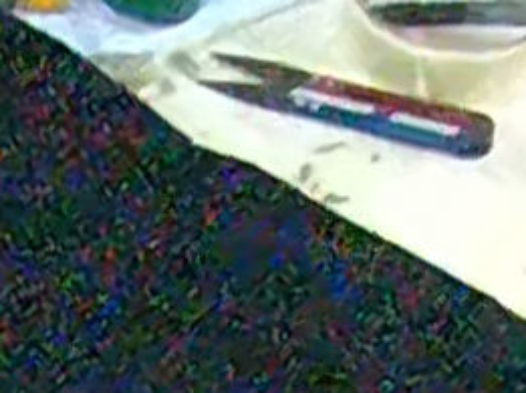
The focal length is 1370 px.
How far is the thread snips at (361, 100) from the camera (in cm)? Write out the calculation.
Opposite edges: (200, 79), (489, 150)
Real size ~ 11.6 cm
Size in the image = sqrt((489 - 200)**2 + (150 - 79)**2) = 298 px
Distance from the camera = focal length * real size / size in the image = 1370 * 11.6 / 298 = 53.3 cm
